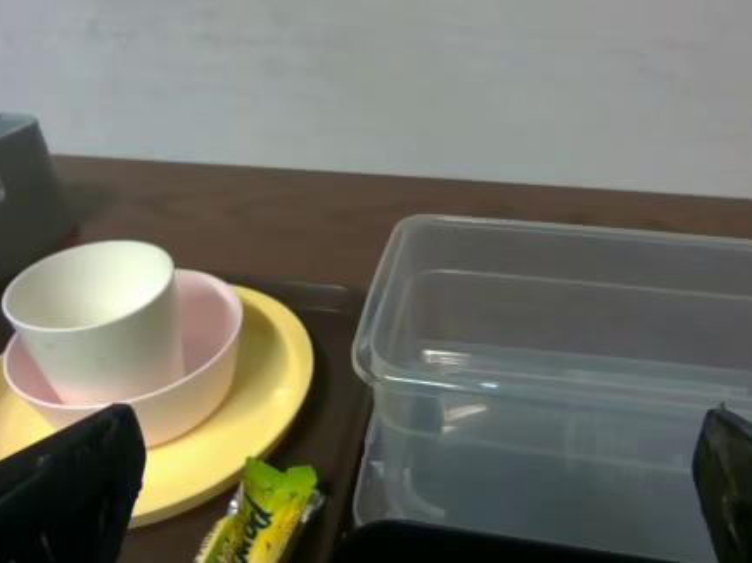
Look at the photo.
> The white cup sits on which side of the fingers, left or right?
Left.
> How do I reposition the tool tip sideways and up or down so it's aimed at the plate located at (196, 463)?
Left by 11.0 cm and down by 14.4 cm.
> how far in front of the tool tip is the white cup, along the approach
18.0 cm.
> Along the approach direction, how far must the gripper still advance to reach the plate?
14.1 cm.
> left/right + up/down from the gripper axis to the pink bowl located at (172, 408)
Left by 12.1 cm and down by 11.6 cm.
